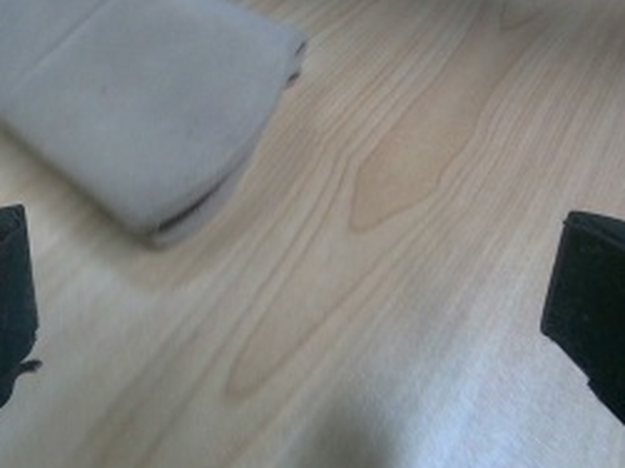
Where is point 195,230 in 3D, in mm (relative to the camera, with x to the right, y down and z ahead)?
(-32, -1, 144)

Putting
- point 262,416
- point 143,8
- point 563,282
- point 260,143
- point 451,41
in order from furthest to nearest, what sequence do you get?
point 451,41 → point 260,143 → point 143,8 → point 262,416 → point 563,282

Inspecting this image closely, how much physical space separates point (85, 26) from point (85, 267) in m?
0.067

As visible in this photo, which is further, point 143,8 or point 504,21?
point 504,21

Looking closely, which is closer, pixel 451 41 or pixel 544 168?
pixel 544 168

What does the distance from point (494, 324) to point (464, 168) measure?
0.054m

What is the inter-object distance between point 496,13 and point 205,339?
189 mm

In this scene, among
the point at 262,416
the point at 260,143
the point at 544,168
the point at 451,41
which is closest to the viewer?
the point at 262,416

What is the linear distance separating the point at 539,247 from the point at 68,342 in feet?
0.434

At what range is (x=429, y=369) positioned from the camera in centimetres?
13.8

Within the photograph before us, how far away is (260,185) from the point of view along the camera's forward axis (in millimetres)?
158

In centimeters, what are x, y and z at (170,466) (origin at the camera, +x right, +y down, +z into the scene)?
(-3.0, 4.9, 11.2)

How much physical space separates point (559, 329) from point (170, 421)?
7.8 cm

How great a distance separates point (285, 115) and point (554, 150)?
0.302 feet

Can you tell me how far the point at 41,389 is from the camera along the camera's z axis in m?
0.113

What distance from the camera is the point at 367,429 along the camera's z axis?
126mm

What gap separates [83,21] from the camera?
140 millimetres

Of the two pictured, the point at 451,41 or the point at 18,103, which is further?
the point at 451,41

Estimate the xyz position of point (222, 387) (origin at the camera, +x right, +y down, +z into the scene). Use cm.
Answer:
(-2.1, 3.5, 12.3)

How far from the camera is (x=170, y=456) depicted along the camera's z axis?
11.3cm

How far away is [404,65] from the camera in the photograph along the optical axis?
0.203 meters

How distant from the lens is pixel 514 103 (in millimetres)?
203

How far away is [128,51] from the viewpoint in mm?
140
